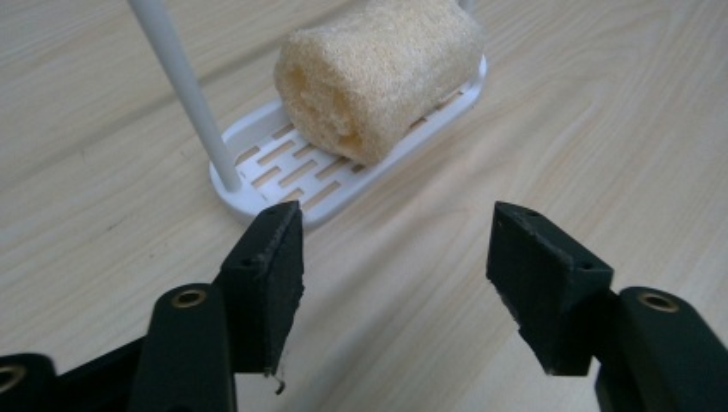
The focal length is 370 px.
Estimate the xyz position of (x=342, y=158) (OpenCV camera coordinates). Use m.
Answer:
(-0.011, -0.024, 0.191)

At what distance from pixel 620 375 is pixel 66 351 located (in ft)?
0.597

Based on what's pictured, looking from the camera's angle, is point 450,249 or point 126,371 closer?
point 126,371

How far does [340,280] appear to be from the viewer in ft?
0.525

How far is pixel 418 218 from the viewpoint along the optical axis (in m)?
0.176

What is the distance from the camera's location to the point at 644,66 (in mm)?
234

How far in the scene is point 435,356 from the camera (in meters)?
0.144

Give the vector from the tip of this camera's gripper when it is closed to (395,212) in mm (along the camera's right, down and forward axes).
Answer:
(5, -5, 64)

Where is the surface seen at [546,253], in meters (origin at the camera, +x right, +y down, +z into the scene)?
(0.038, 0.010, 0.077)

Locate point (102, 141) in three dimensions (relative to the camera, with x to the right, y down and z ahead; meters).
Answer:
(-0.141, -0.035, 0.199)

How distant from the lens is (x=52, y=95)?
0.706 ft

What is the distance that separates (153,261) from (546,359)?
0.515ft

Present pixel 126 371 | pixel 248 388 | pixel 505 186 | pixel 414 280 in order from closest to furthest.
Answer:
pixel 126 371, pixel 248 388, pixel 414 280, pixel 505 186

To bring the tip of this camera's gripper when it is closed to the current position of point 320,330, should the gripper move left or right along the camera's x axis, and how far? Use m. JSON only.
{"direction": "left", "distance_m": 0.027}

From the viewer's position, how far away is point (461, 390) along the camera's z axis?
139 mm

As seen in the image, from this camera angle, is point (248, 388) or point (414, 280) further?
point (414, 280)

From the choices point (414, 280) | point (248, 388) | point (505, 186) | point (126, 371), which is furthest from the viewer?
point (505, 186)

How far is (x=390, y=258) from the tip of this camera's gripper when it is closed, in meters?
0.054

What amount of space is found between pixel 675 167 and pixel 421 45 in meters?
0.151

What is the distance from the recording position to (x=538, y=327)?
0.263 feet

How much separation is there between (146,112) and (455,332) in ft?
0.656

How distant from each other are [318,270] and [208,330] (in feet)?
0.340

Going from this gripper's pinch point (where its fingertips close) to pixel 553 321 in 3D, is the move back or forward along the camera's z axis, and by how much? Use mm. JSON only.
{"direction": "back", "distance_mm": 39}

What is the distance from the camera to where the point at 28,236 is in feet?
0.557

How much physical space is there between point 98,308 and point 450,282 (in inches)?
5.80

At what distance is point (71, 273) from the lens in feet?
0.526
